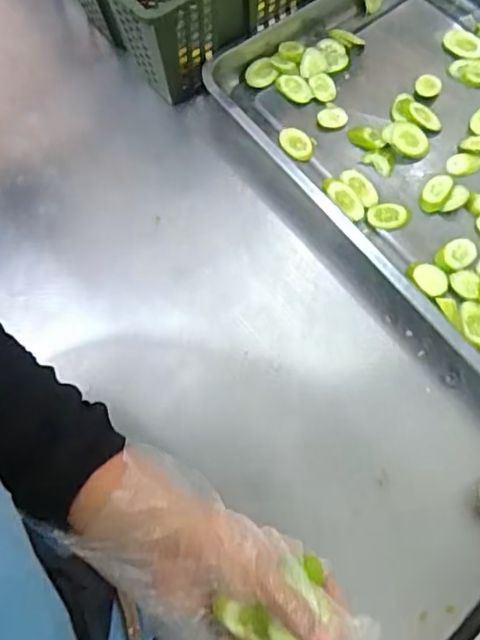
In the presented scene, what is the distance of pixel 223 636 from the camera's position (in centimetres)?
43.3

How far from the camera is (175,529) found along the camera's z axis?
389 millimetres

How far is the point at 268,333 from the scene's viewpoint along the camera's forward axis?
2.086 feet

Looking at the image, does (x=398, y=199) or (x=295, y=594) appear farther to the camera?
(x=398, y=199)

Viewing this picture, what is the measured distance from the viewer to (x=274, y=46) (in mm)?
723

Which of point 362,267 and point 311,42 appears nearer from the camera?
point 362,267

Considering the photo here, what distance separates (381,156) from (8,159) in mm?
447

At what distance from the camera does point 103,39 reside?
0.77 m

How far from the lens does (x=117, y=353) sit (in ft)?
2.05

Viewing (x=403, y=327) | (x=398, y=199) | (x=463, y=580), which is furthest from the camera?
(x=398, y=199)

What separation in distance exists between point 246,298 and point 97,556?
1.044 ft

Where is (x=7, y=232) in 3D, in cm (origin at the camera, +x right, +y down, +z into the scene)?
(-26.5, -10.1, 68.4)

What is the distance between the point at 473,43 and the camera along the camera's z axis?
2.418 feet

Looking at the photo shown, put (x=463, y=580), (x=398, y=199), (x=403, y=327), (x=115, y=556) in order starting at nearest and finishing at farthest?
(x=115, y=556) → (x=463, y=580) → (x=403, y=327) → (x=398, y=199)

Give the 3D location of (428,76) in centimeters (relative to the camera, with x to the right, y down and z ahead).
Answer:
(23.4, -30.2, 72.3)

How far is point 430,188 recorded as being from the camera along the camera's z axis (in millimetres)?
677

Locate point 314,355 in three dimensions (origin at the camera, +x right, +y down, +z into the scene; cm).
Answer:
(7.4, 3.3, 62.5)

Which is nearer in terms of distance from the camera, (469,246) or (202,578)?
(202,578)

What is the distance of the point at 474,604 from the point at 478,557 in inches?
1.41

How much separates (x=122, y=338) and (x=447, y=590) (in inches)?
14.52

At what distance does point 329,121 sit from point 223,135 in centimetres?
12.8

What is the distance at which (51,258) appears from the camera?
66.9 centimetres

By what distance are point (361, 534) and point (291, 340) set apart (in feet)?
0.61
